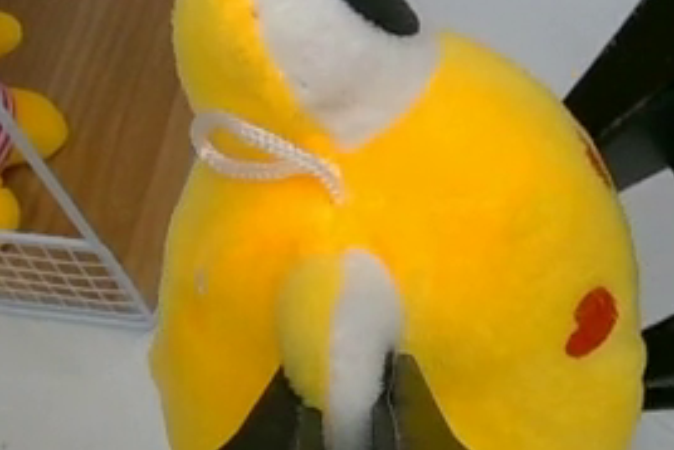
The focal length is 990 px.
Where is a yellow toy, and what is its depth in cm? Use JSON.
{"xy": [393, 192], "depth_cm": 13.7}
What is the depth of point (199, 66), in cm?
13.3
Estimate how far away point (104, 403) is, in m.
0.47
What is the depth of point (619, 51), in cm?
19.7
